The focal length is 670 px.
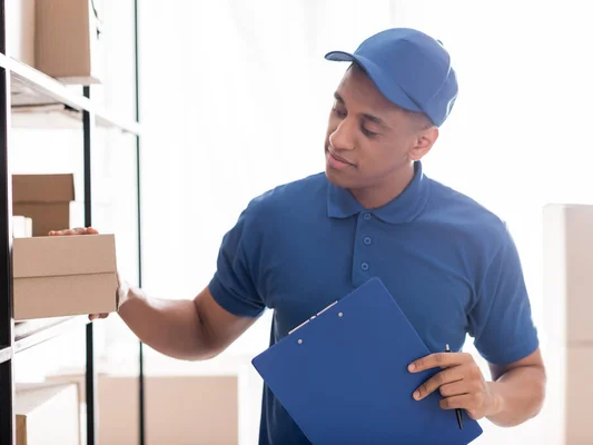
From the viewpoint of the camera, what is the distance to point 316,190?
4.24ft

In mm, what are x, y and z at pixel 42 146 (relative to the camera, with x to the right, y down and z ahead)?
(-1005, -302, 2683)

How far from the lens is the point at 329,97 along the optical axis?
2.76 m

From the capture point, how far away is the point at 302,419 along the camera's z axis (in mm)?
1085

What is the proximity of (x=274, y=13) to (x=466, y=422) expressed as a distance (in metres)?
2.08

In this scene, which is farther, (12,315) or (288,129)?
(288,129)

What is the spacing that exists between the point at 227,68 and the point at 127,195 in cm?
66

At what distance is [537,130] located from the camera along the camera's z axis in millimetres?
2740

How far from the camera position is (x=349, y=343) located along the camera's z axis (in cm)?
103

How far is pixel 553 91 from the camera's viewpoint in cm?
274

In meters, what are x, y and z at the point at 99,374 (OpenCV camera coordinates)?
(-0.75, 0.58, 2.59)

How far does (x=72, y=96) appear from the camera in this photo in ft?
4.66

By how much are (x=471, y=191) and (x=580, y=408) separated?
915 millimetres

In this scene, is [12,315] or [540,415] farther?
[540,415]

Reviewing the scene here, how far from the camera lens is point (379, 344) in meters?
1.03

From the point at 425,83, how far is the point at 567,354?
5.43 feet

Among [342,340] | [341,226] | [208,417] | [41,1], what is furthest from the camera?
[208,417]

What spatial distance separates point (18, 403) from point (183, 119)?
165cm

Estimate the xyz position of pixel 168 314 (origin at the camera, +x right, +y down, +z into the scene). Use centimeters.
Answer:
(-25, 18, 130)

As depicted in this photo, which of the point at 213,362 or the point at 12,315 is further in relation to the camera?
the point at 213,362

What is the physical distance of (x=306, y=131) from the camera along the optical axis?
9.07 ft

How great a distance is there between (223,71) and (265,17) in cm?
28

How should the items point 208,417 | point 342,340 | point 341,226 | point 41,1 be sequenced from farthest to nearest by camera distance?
point 208,417 → point 41,1 → point 341,226 → point 342,340
